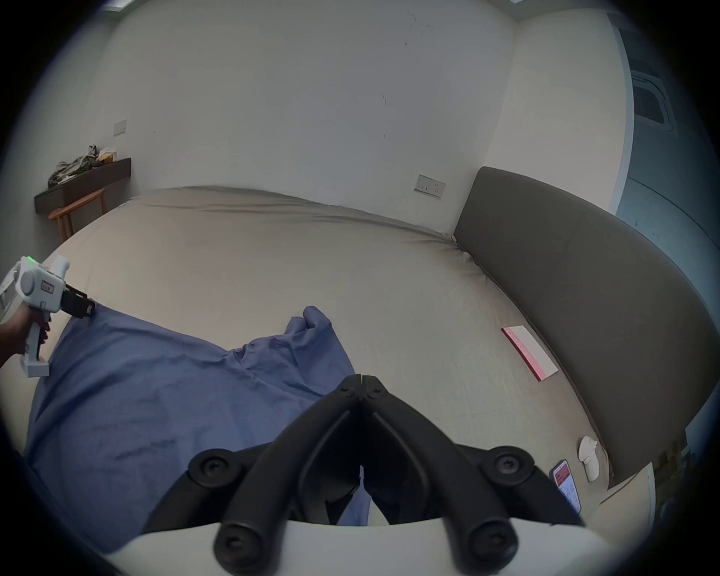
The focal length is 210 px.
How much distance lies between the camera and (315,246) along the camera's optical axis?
661mm

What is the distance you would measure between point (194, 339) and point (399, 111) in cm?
124.3

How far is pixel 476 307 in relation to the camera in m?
0.619

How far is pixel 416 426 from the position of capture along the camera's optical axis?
0.215 ft

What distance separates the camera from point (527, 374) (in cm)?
42.0

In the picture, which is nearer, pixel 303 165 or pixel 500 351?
pixel 500 351

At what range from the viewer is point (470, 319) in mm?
555

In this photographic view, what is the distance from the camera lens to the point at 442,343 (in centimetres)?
44.6

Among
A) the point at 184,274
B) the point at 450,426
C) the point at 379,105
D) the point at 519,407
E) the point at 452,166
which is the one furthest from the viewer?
the point at 452,166

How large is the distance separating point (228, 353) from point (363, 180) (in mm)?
1059

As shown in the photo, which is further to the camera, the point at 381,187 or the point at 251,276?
the point at 381,187

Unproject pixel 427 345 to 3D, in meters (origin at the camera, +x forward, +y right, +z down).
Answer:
(0.430, 0.145, 0.121)

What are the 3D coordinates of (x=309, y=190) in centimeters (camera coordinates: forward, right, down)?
(106.6, -27.2, -53.3)

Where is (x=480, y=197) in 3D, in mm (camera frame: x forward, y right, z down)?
(985, 668, -504)

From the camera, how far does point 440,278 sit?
71.2cm

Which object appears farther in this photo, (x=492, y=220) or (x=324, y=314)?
(x=492, y=220)

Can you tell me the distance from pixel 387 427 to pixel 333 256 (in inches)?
23.59

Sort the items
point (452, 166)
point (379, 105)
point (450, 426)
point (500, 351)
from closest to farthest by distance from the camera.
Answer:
point (450, 426)
point (500, 351)
point (379, 105)
point (452, 166)

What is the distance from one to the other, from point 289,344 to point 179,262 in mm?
397

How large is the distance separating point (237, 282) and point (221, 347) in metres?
0.180

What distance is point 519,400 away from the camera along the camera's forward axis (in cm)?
34.7

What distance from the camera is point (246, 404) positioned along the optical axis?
240 millimetres

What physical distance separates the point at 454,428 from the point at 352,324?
27.6 centimetres
